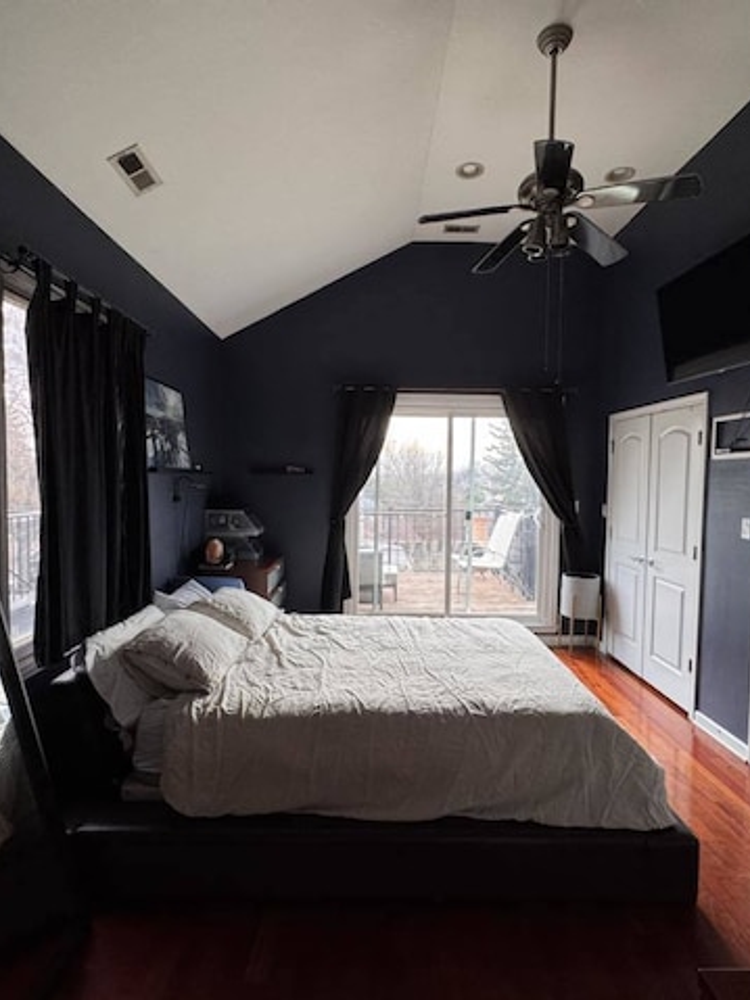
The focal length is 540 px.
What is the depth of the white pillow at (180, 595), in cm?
277.7
